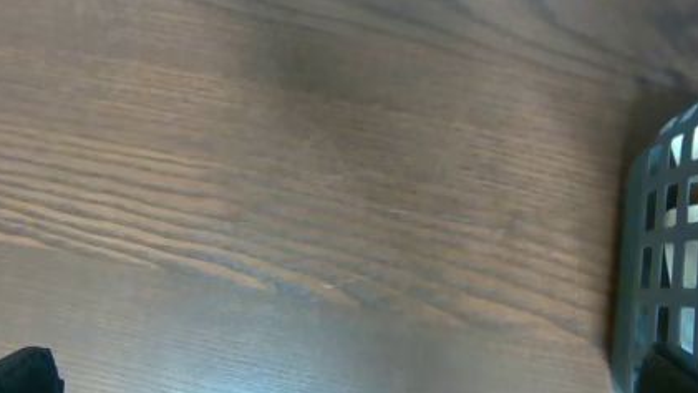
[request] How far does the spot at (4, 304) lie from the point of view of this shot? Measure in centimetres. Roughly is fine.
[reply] 35 cm
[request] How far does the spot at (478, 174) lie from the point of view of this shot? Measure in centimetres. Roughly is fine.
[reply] 40 cm
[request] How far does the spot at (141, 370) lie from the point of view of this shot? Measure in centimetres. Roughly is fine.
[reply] 35 cm
